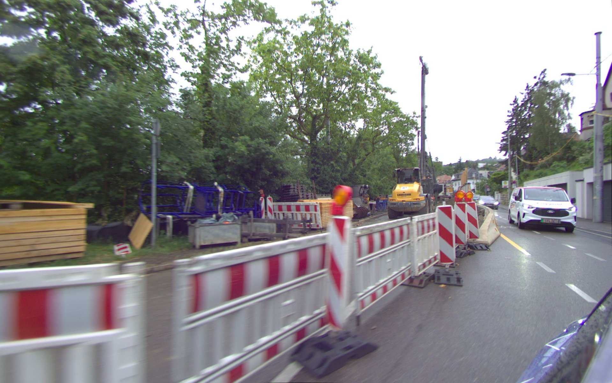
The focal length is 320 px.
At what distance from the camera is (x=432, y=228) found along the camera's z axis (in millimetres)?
6092

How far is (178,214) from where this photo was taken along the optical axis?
8.39 meters

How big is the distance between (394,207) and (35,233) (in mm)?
16597

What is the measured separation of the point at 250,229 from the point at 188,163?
8.11 feet

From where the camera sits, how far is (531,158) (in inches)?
2043

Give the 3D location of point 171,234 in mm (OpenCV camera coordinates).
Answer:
(-3478, 1195, 8408)

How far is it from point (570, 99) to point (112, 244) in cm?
5028

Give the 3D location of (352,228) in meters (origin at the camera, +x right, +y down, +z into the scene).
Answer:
(2.23, 1.71, 14.10)

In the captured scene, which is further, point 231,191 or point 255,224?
point 231,191

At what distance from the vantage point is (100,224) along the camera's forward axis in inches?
330

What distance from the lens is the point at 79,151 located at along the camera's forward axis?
27.6ft

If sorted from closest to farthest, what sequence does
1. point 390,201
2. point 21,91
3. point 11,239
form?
point 11,239 < point 21,91 < point 390,201

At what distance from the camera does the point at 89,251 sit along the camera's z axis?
7.01m

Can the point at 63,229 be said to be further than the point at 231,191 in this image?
No

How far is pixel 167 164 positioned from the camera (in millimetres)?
8664

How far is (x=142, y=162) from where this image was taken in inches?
345

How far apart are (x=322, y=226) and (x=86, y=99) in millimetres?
8418

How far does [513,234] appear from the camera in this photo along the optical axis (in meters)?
11.8

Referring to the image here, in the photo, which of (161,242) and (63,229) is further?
(161,242)

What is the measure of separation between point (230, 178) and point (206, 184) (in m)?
0.85

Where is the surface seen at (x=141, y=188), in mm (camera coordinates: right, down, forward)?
(-4570, 7, 9004)

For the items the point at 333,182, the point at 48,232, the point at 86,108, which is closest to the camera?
the point at 48,232

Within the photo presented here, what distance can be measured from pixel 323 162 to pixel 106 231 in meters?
15.7
